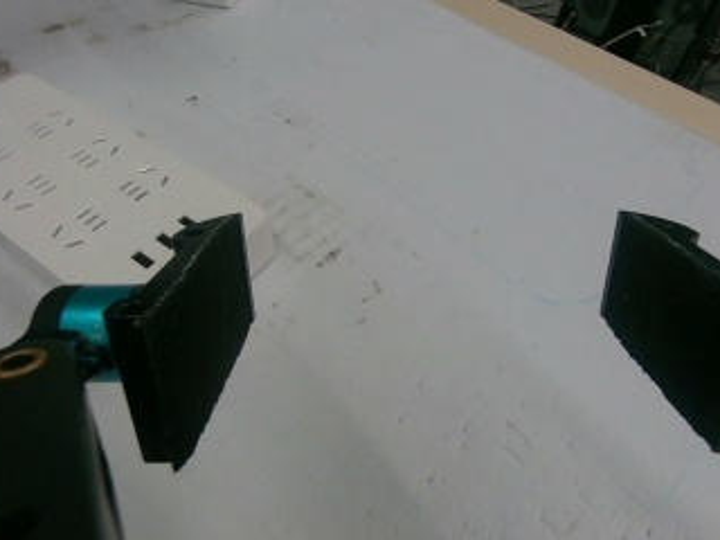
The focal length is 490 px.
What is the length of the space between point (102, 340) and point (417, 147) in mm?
274

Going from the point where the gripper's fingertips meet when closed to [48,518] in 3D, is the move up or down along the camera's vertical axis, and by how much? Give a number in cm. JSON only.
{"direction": "down", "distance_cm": 1.7}

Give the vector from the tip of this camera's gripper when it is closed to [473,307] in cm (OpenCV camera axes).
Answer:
(4.3, 1.3, 13.6)

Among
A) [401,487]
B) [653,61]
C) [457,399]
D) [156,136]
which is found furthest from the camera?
[653,61]

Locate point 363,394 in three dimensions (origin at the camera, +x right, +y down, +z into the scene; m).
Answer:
(0.002, 0.056, 0.221)

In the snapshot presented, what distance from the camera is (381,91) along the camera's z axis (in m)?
0.365

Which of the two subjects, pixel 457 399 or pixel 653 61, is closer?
pixel 457 399

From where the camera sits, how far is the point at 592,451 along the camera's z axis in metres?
0.203

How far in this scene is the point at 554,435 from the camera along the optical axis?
0.680ft

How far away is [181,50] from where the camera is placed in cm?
40.1

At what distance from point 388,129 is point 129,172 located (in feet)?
0.539

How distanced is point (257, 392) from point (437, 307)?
0.316ft

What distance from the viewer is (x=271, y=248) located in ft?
0.861

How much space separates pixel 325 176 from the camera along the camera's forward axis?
0.309 m

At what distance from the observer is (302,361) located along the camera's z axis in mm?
232

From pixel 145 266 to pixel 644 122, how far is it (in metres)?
0.339

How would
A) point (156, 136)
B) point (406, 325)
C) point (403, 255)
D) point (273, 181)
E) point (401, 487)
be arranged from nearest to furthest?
point (401, 487) < point (406, 325) < point (403, 255) < point (273, 181) < point (156, 136)

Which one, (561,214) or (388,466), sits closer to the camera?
(388,466)

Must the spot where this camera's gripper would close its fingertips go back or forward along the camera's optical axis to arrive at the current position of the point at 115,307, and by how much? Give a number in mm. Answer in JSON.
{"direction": "back", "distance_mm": 35}

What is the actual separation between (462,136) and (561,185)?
75 millimetres

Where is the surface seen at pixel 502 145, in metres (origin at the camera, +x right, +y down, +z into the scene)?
(0.097, -0.085, 0.325)

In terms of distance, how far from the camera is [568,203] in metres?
0.291

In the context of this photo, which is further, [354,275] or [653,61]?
[653,61]

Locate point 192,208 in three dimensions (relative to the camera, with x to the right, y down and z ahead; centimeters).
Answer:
(-8.4, -3.1, 25.2)

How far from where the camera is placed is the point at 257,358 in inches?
9.18

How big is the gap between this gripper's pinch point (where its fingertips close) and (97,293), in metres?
0.065

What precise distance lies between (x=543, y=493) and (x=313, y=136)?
252 mm
